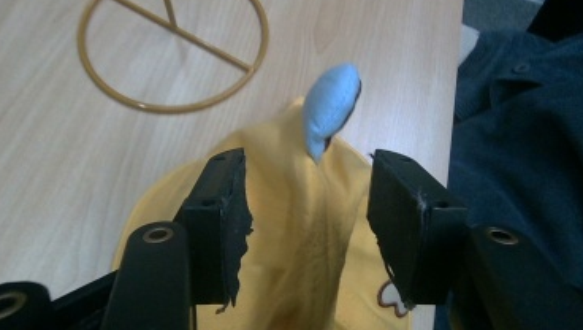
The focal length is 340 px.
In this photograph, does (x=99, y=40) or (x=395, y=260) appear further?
(x=99, y=40)

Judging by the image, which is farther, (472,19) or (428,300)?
(472,19)

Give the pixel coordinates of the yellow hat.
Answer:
[298,238]

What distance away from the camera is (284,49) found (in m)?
0.305

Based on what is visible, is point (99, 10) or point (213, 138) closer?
point (213, 138)

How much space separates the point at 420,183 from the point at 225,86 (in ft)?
0.751

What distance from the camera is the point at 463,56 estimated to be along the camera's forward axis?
0.376 meters

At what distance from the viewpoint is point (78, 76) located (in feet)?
0.889

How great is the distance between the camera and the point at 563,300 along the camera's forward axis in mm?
55

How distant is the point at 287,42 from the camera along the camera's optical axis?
30.9cm

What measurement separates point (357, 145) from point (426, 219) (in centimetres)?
21.1

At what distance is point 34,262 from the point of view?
0.221m

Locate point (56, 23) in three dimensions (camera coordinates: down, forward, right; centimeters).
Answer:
(-12.3, 28.5, -20.3)

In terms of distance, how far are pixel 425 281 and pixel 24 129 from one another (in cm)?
29.5

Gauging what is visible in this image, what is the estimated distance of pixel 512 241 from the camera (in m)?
0.070

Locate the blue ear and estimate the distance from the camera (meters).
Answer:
[333,107], 0.116 meters

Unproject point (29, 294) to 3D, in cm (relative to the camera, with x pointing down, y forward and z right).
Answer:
(2.2, 5.5, -4.4)

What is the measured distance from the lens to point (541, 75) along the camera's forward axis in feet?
1.051

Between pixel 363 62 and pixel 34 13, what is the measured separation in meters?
0.292
